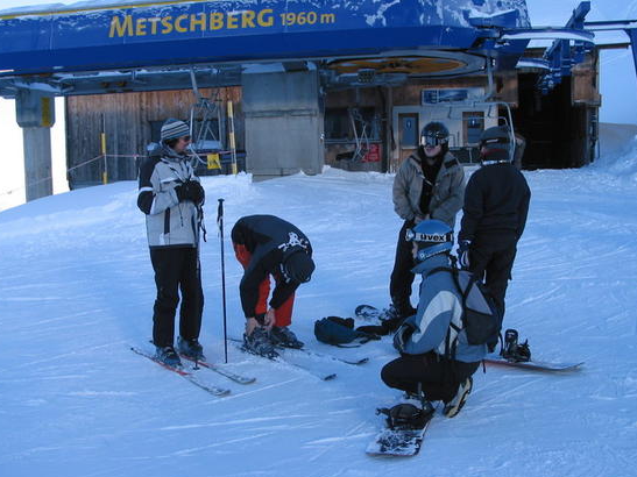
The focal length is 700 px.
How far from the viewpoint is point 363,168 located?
20.9 metres

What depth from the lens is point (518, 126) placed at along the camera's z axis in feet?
90.7

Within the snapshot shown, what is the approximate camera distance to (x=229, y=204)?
12484mm

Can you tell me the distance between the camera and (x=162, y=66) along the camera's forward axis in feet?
48.2

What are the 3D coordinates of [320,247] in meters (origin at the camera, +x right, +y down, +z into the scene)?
(0.03, 0.12, 9.81)

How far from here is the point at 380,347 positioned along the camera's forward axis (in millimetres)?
5472

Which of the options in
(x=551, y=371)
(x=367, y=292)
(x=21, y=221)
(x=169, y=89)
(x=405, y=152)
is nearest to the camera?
(x=551, y=371)

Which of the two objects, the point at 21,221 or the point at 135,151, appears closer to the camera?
the point at 21,221

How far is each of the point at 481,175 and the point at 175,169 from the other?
217cm

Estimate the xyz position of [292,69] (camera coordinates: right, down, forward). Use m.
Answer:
(-0.57, -3.74, 15.33)

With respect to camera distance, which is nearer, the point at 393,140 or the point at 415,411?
the point at 415,411

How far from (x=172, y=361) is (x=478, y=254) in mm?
2297

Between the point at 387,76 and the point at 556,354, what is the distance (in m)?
12.9

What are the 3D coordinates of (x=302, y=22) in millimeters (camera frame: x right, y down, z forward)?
(-311, -4125, 13230)

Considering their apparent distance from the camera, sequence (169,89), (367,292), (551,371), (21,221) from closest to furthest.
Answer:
1. (551,371)
2. (367,292)
3. (21,221)
4. (169,89)

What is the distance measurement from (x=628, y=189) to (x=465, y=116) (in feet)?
23.1

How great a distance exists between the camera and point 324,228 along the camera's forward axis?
440 inches

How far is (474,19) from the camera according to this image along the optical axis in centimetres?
1312

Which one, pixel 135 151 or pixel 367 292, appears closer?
pixel 367 292

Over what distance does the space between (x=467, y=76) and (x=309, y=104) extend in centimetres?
626

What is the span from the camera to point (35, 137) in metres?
18.0

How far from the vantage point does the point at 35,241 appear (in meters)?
11.3

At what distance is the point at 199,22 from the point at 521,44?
6.43 metres
